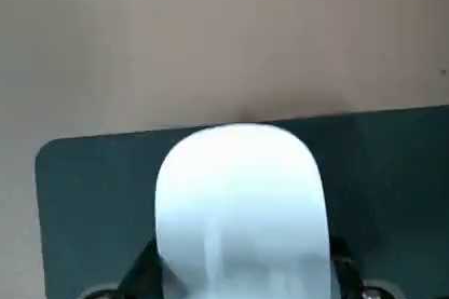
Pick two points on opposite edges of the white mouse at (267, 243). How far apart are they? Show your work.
Real size ≈ 5.7 cm
Edges: (160, 257), (328, 236)
Apparent size = sqrt((328 - 160)^2 + (257 - 236)^2) = 169 px
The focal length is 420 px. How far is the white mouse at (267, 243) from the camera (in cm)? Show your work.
Depth = focal length * real size / apparent size = 420 * 5.7 / 169 = 14.2 cm
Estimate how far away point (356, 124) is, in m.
0.17
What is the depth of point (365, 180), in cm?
16.6
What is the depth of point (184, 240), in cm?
14.0
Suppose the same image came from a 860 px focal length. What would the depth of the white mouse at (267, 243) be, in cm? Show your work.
Depth = focal length * real size / apparent size = 860 * 5.7 / 169 = 29.0 cm
